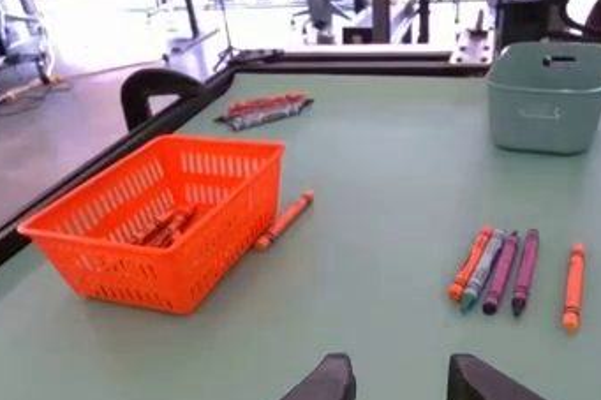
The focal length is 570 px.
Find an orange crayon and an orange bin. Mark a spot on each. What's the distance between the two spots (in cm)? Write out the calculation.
Orange crayon: at (457, 288), depth ≈ 33.8 cm
Orange bin: at (214, 173), depth ≈ 43.2 cm
Offset across the image ≈ 18.7 cm
Depth offset = 43.2 - 33.8 = 9.4 cm
Distance = √(offset across the image² + depth offset²) = √(18.7² + 9.4²) = 20.9 cm
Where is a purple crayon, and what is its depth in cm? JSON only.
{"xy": [504, 263], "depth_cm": 35.9}
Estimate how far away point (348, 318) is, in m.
0.326
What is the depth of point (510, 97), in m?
0.489
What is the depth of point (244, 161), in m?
0.420
